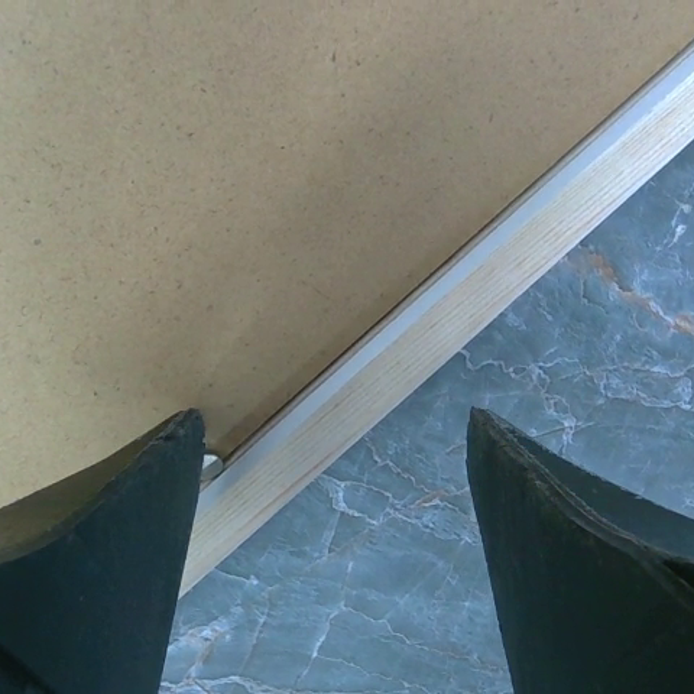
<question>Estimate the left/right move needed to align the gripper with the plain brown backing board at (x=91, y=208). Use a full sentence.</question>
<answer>Relative to the jaws, the side-to-side position of the plain brown backing board at (x=91, y=208) is 5.2 centimetres to the left.</answer>
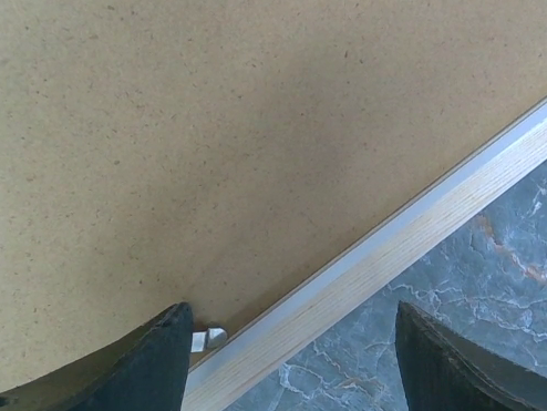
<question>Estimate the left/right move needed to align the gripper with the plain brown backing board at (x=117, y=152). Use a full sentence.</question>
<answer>Relative to the jaws, the side-to-side position of the plain brown backing board at (x=117, y=152) is 4.8 centimetres to the left.</answer>
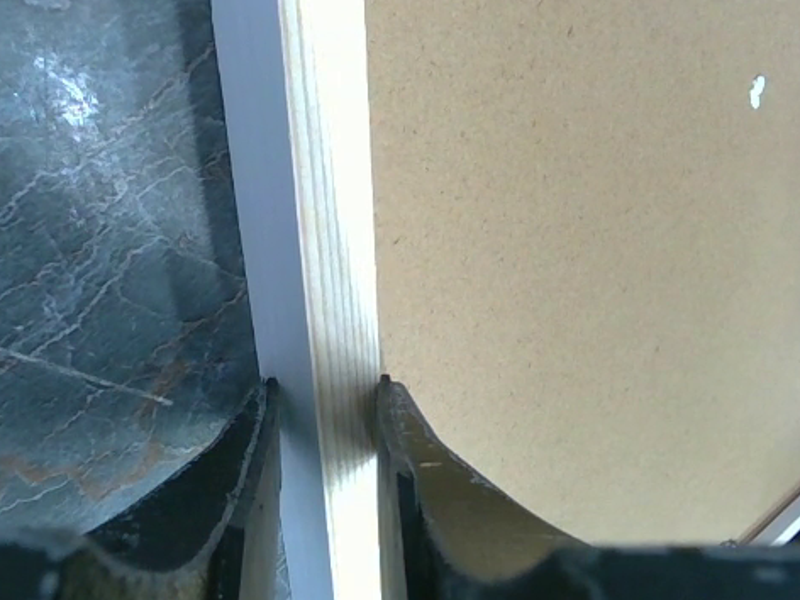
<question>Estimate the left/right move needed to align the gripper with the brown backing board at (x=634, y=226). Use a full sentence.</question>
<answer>Relative to the jaws, the side-to-side position of the brown backing board at (x=634, y=226) is 8.4 centimetres to the right.</answer>
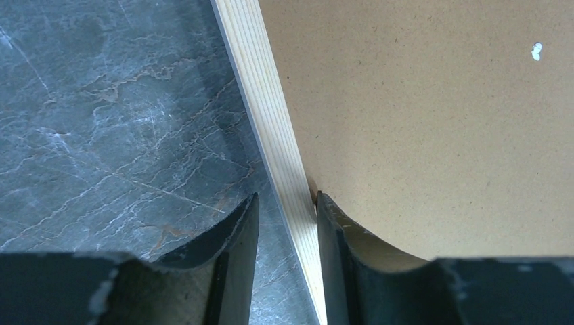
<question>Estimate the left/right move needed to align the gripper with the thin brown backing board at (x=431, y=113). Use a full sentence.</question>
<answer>Relative to the jaws, the side-to-side position of the thin brown backing board at (x=431, y=113) is 7.8 centimetres to the right.</answer>
